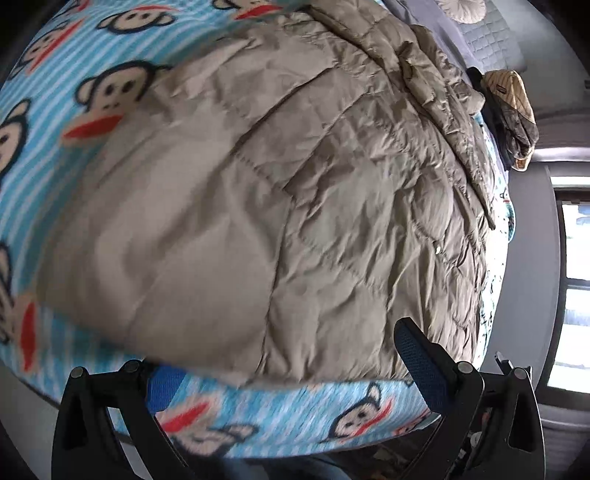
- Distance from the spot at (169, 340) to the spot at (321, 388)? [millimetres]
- 109 millimetres.
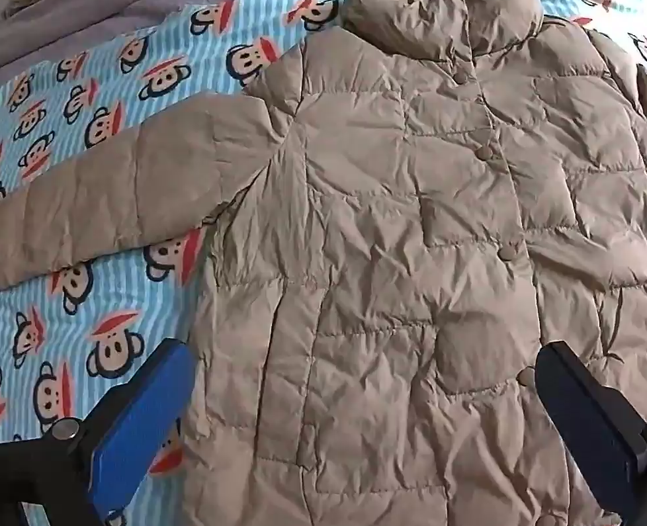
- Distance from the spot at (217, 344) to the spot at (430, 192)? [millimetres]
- 225 millimetres.
